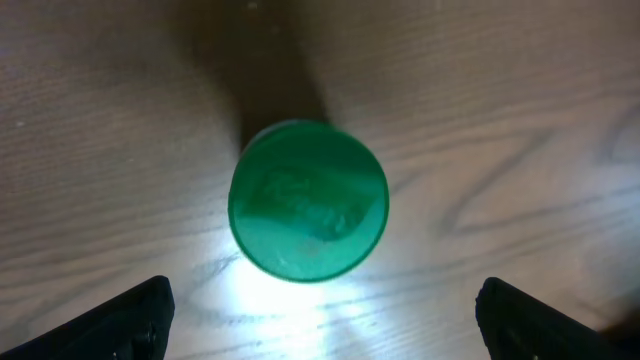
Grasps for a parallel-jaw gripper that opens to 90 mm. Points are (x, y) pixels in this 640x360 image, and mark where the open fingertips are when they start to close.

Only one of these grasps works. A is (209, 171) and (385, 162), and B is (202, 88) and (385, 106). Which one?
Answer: A

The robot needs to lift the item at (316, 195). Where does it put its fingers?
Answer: [[220, 236], [382, 148]]

